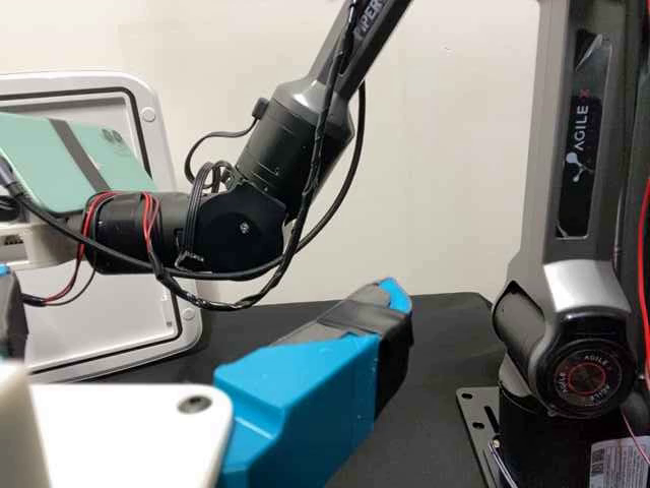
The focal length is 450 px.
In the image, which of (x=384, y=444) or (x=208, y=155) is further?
(x=208, y=155)

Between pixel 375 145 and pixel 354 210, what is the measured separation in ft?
0.35

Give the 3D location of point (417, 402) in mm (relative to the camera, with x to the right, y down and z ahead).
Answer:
(99, 163, 475)

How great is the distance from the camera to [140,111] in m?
0.54

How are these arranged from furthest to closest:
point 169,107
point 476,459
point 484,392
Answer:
point 169,107, point 484,392, point 476,459

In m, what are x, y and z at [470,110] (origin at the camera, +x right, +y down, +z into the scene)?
(0.223, -0.204, 0.689)

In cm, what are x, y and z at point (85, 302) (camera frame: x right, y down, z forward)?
(-29.9, 7.2, 57.9)

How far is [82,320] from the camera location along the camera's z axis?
0.58m

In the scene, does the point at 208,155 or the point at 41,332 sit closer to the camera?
the point at 41,332

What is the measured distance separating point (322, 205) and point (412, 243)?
160 mm

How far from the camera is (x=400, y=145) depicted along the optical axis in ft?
2.30

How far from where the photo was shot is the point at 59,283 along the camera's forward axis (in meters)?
0.57

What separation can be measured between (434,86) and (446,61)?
3.8cm

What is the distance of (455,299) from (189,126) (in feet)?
1.62

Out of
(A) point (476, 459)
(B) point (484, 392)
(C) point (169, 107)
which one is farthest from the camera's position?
(C) point (169, 107)

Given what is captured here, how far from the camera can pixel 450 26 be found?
2.160ft

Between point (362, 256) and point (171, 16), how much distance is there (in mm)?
451

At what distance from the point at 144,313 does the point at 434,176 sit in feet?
1.54

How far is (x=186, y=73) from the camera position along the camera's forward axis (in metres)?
0.67

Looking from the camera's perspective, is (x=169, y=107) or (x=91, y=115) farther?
(x=169, y=107)

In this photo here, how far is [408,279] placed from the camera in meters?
0.76

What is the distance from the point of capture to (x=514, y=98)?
685mm

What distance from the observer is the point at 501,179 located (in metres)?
0.72
